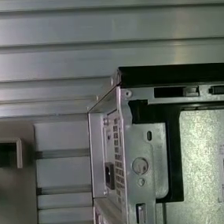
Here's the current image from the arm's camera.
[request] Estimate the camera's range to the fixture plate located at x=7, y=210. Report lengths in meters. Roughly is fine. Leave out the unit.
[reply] 0.32
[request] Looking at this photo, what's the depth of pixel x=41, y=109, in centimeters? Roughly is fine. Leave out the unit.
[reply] 34
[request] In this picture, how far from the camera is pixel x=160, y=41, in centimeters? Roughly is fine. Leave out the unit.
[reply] 37
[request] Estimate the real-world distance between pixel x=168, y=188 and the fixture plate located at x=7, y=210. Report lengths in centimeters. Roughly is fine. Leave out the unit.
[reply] 21
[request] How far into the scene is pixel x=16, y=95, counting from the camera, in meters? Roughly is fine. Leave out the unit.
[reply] 0.34
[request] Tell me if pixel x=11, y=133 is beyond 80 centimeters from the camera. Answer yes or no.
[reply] No
